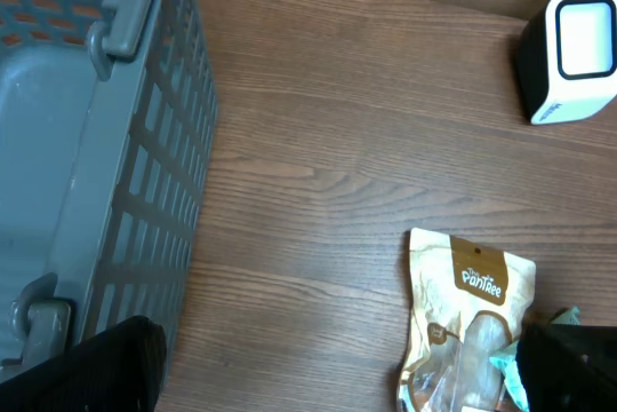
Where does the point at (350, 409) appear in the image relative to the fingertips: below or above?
In the image, the point at (350, 409) is below the fingertips.
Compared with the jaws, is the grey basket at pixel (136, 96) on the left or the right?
My answer: left.
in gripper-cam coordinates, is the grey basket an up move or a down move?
Go up.
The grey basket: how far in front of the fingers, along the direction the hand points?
Approximately 9.8 cm.
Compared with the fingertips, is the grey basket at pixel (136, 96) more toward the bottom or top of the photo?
The grey basket at pixel (136, 96) is closer to the top edge than the fingertips.
